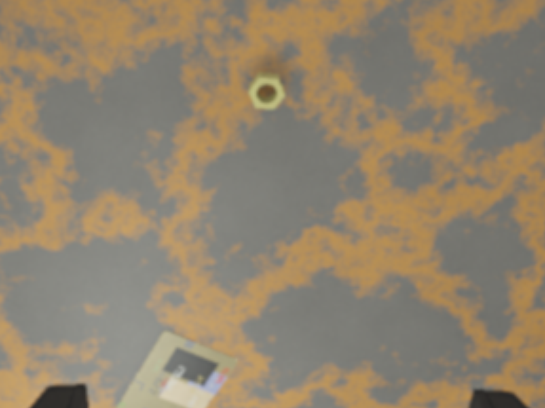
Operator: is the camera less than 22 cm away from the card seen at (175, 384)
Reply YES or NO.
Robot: NO.
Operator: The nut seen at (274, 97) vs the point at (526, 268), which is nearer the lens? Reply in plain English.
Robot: Of the two, the nut seen at (274, 97) and the point at (526, 268), the one nearest the camera is the nut seen at (274, 97).
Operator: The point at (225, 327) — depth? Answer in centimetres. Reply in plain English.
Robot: The point at (225, 327) is at a depth of 39.9 cm.
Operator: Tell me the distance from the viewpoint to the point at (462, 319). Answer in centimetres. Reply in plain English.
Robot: The camera is separated from the point at (462, 319) by 40.0 cm.
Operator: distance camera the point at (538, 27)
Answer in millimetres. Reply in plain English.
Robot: The distance between the lens and the point at (538, 27) is 309 mm.
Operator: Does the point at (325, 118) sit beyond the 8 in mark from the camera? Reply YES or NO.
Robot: YES.
